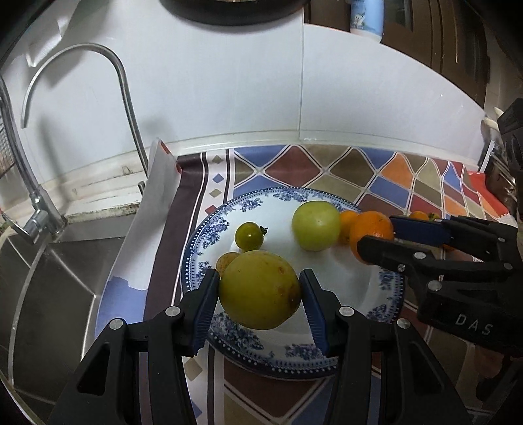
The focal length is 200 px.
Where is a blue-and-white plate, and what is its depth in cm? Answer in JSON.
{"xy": [390, 287], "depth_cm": 15.4}
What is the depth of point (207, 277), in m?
0.10
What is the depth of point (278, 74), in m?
0.24
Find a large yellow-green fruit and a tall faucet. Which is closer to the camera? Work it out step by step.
Large yellow-green fruit: at (259, 289), depth ≈ 9.6 cm
Tall faucet: at (124, 85), depth ≈ 14.1 cm
Depths: 9.6 < 14.1
Closer: large yellow-green fruit
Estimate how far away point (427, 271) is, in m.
0.07
